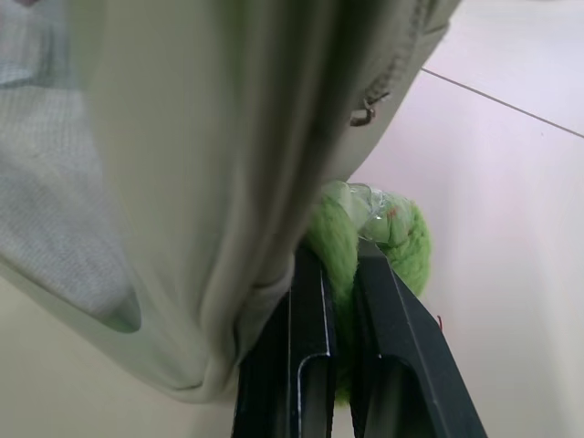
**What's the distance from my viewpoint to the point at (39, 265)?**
The depth is 8.8 cm.

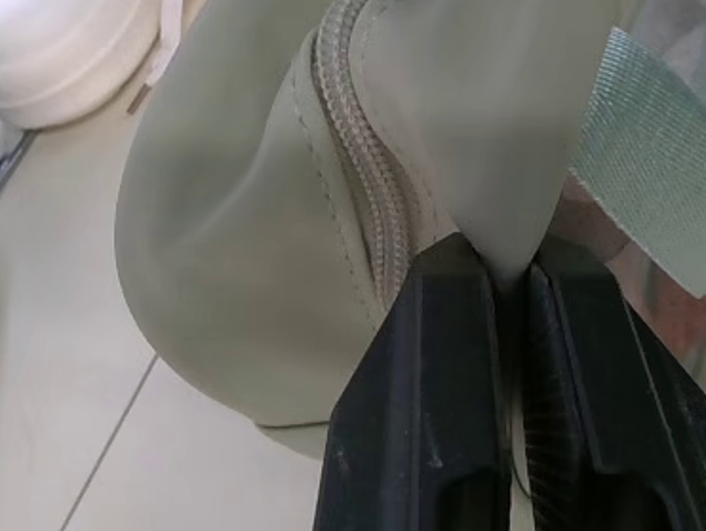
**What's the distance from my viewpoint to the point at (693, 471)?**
The depth is 6.0 cm.

